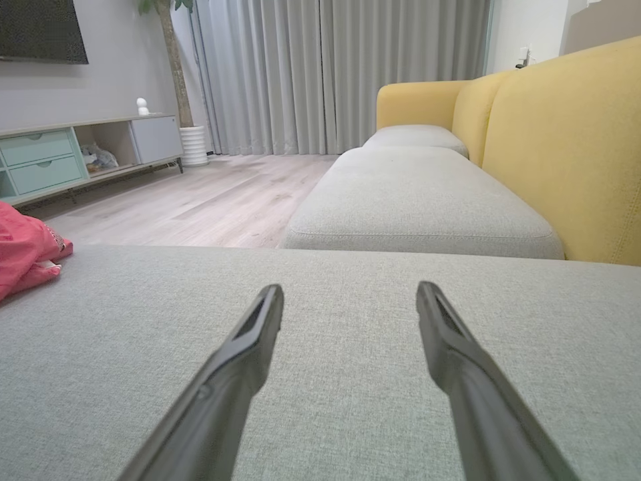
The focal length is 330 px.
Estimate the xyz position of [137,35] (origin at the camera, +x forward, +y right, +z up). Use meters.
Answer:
(3.003, -1.554, 1.743)

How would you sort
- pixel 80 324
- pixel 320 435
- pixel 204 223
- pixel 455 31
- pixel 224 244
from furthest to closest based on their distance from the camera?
pixel 455 31, pixel 204 223, pixel 224 244, pixel 80 324, pixel 320 435

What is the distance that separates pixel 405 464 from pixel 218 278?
28.1 centimetres

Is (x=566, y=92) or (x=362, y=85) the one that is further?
(x=362, y=85)

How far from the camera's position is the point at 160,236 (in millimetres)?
1645

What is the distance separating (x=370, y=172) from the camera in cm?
97.2

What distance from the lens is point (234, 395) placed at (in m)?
0.072

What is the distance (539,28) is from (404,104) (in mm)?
1068

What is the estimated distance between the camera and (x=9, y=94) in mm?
2078

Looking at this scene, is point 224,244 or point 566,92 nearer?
point 566,92

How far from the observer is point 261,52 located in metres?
3.618

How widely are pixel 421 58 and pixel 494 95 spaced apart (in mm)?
2173

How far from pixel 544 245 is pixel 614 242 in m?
0.105

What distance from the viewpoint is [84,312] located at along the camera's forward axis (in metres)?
0.336

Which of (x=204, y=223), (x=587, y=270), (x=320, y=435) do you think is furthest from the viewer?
(x=204, y=223)

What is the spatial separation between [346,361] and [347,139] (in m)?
3.670

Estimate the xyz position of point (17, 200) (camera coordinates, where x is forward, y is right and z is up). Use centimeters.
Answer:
(177.0, -155.7, 20.6)

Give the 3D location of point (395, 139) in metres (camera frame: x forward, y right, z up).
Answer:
(1.904, 0.431, 0.576)

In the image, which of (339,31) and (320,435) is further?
(339,31)

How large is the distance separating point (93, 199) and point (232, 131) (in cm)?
194.7

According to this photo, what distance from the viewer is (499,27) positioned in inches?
102.94

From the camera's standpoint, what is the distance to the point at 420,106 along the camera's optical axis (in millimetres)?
2625

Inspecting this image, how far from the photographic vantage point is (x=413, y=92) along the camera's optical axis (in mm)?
2622
